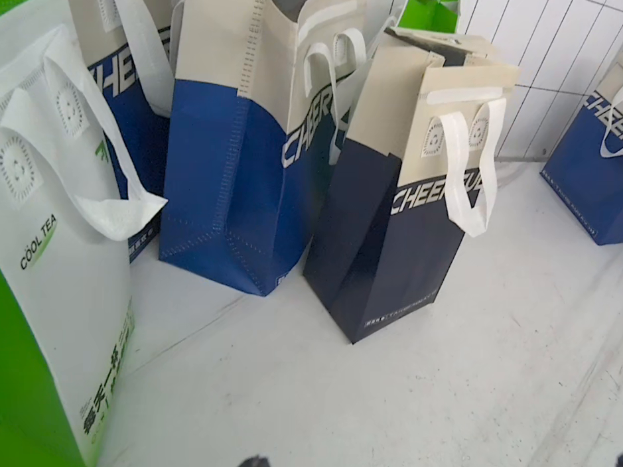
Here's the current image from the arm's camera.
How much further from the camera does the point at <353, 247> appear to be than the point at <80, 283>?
11.2 centimetres
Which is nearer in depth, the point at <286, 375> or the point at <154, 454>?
The point at <154, 454>
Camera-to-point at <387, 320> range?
47.4 centimetres
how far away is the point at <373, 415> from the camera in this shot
41.5 centimetres
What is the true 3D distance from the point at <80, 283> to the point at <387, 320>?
27.9 centimetres
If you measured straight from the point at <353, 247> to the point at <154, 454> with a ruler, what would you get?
21.1 centimetres
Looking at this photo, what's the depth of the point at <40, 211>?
25.6 centimetres
